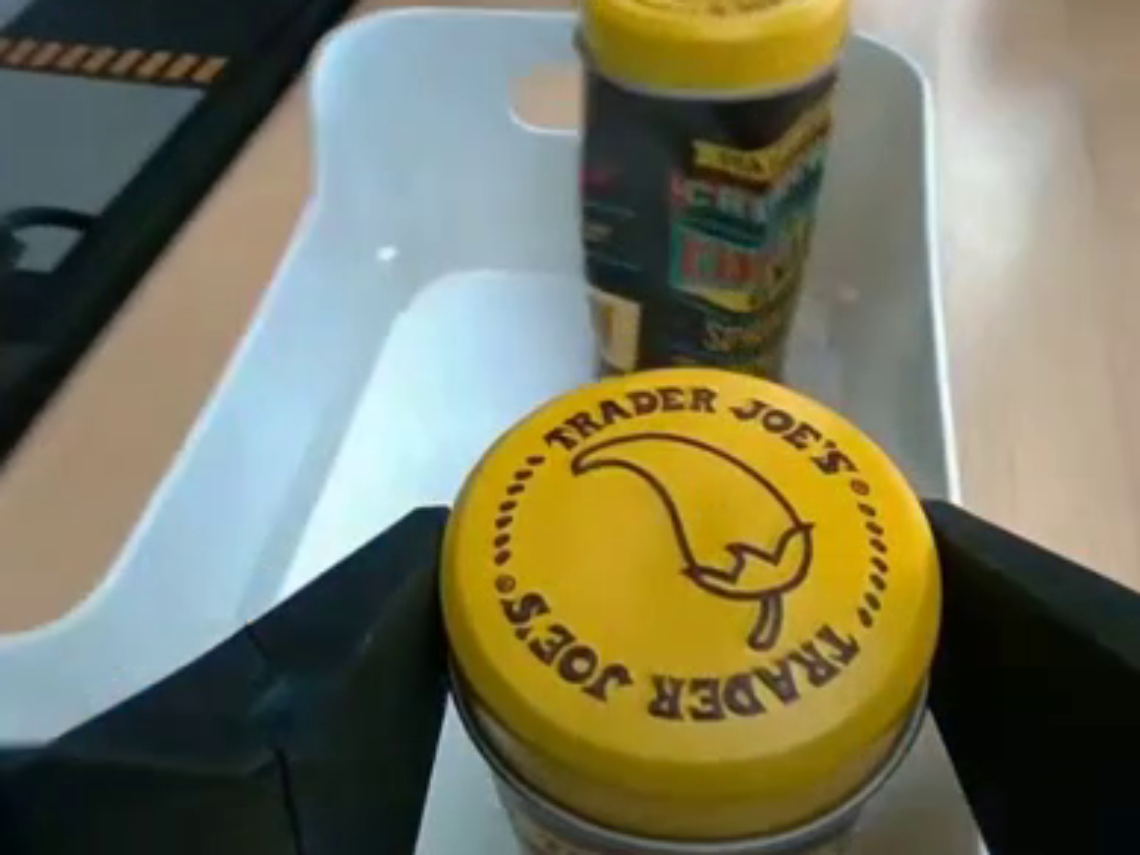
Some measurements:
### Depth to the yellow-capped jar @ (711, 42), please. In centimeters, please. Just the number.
16.3

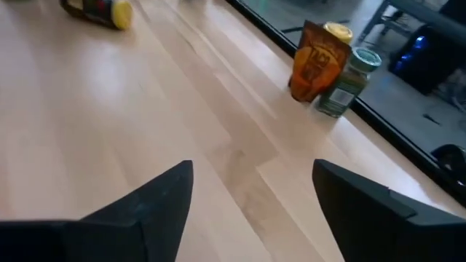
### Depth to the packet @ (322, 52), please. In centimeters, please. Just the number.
35.0

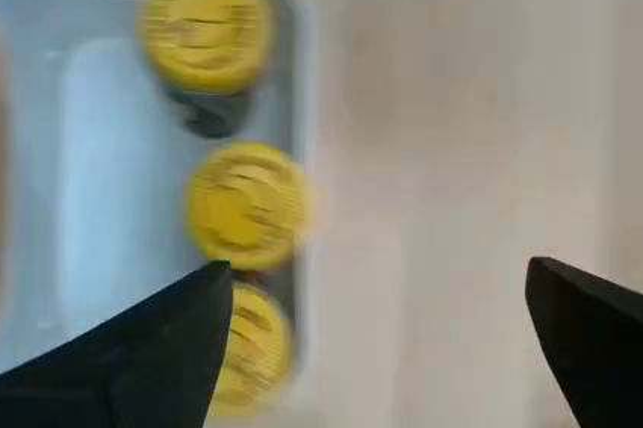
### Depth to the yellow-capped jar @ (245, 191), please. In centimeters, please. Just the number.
18.1

